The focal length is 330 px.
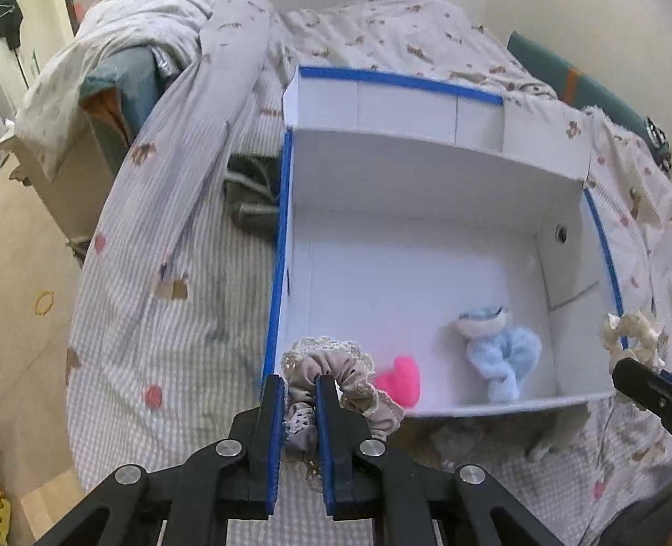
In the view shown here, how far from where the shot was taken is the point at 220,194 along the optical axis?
424 millimetres

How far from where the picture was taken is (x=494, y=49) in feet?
3.25

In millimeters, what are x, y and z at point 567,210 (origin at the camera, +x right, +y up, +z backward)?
(285, 82, -326)

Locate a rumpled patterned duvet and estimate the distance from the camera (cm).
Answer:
(196, 66), 50.1 cm

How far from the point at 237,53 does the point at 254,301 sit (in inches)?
23.93

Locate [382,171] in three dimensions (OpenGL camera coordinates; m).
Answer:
(0.048, 0.101, -0.316)

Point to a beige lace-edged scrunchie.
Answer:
(350, 379)

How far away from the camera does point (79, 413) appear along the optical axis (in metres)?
0.25

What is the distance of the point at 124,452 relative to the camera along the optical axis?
22.7 centimetres

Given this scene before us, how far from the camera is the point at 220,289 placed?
35.2cm

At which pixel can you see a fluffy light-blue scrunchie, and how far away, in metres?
(501, 356), 0.296 metres

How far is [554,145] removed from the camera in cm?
34.9

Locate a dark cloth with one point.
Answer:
(251, 191)

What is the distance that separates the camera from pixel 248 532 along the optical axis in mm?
193

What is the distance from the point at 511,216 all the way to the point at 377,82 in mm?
279

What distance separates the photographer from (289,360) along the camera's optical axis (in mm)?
127

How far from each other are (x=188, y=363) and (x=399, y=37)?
3.882 feet

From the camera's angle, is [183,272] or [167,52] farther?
[167,52]

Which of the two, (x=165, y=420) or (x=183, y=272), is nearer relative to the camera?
(x=165, y=420)

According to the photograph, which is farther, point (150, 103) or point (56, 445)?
point (56, 445)

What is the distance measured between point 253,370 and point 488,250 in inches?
12.11
